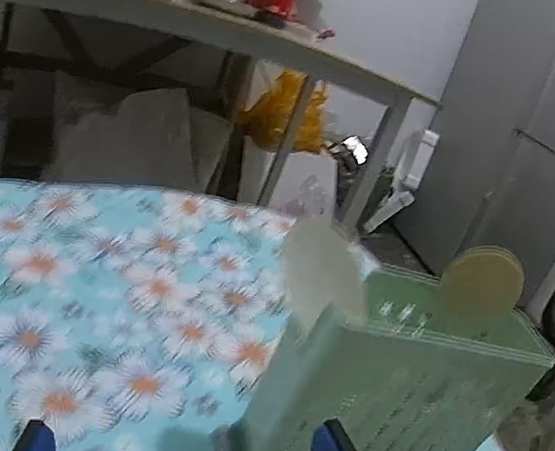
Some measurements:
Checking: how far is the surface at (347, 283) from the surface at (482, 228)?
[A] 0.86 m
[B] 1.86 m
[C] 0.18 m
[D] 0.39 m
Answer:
B
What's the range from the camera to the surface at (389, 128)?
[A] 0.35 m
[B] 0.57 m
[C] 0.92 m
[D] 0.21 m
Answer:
C
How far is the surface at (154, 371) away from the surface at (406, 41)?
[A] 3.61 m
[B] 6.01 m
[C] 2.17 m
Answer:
C
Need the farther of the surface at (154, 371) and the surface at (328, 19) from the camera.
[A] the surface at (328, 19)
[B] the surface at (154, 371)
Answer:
A
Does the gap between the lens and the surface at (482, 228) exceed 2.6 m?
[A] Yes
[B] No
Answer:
B
